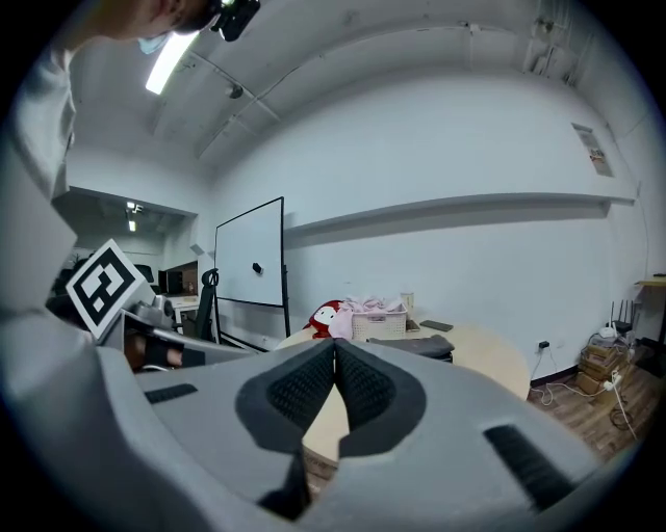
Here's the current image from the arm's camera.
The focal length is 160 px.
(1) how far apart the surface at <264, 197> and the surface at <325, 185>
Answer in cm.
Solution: approximately 73.9 cm
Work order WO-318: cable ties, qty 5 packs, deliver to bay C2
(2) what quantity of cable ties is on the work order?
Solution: 5 packs
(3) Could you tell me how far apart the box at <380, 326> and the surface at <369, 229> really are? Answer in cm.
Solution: approximately 76.2 cm
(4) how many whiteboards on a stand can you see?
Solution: just one
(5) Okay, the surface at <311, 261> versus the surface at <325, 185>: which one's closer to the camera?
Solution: the surface at <325, 185>
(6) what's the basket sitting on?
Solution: a light wood-coloured tabletop
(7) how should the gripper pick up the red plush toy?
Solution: Close gently on its body, since it's soft and will squash.
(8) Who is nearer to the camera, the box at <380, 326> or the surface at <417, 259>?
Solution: the box at <380, 326>
